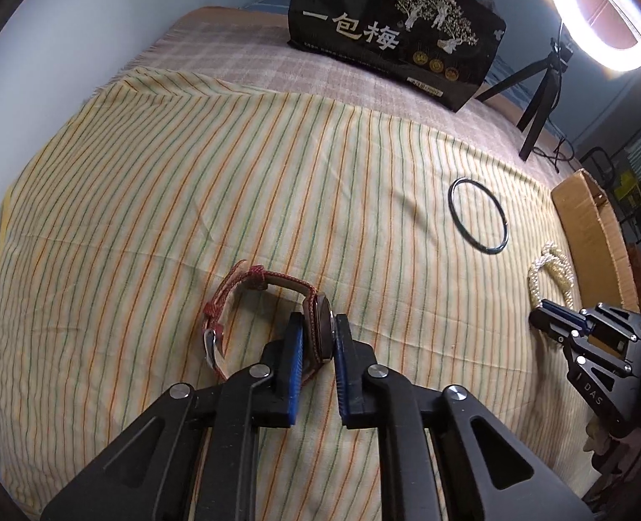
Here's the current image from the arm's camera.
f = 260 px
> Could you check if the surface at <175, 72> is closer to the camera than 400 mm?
yes
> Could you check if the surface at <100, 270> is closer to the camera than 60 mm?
no
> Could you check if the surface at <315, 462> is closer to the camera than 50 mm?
no
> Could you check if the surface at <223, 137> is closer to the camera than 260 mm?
yes
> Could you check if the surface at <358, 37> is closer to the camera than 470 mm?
yes
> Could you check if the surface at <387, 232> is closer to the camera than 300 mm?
yes
